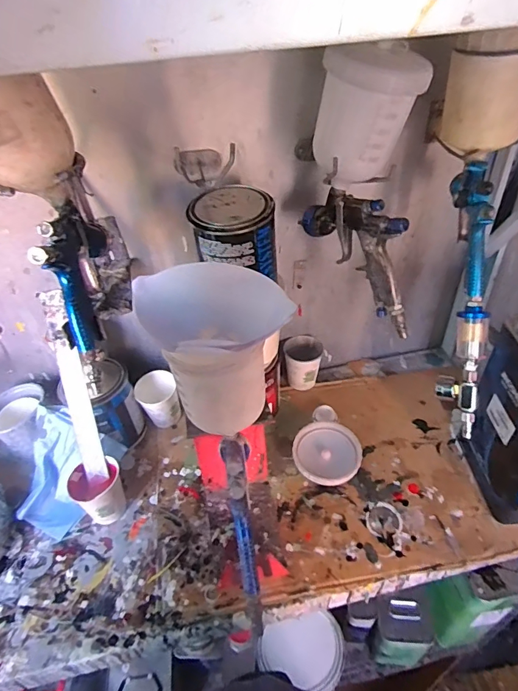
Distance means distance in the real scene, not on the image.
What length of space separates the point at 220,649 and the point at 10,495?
49.7cm

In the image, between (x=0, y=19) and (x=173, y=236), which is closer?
(x=0, y=19)

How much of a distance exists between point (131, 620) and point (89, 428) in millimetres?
260

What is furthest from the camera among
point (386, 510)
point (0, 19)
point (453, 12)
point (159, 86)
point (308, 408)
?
point (308, 408)

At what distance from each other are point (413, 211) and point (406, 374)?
0.304 meters

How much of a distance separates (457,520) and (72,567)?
556 millimetres

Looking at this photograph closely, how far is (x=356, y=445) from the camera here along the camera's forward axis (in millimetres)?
693

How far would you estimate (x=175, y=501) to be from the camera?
674mm

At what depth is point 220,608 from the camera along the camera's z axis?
0.566 meters

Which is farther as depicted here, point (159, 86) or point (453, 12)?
point (159, 86)

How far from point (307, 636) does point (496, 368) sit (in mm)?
607

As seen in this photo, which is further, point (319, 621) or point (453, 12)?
point (319, 621)

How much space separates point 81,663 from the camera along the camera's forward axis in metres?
0.543

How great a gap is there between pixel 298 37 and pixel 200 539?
0.619 m

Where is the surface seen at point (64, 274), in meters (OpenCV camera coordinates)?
(-0.189, -0.069, 0.422)

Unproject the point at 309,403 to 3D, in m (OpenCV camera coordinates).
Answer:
(0.095, 0.107, 0.806)

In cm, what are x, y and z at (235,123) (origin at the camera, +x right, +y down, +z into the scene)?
(-2.9, -27.8, 54.2)

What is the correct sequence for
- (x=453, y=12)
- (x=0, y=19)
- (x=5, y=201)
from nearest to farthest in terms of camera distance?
(x=0, y=19)
(x=453, y=12)
(x=5, y=201)

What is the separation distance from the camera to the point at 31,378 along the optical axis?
74.8cm

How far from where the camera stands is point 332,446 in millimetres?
700

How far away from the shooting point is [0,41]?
141 mm

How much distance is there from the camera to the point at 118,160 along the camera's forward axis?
1.816 feet

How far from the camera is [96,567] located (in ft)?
1.987
